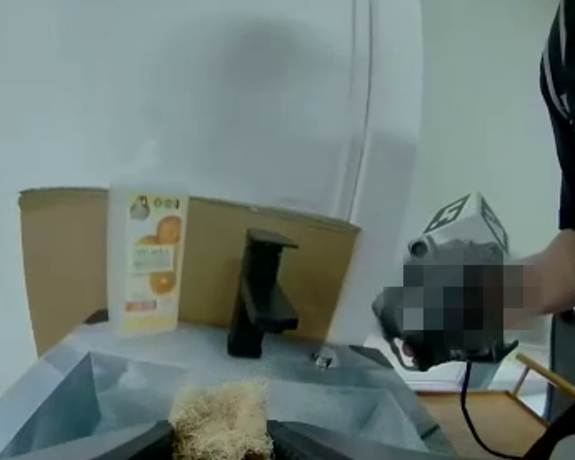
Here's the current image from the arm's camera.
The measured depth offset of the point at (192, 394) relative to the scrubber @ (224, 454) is 2.3 cm.
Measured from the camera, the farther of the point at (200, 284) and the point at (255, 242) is the point at (200, 284).
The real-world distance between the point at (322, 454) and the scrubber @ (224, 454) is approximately 3.4 cm.
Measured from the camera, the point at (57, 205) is 33.4 cm away.
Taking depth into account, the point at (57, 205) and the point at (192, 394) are 45.5 cm apart.
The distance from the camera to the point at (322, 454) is 5.3 cm.
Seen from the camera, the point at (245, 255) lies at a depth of 31.1 cm.
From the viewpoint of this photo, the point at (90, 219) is 34.8 cm away.
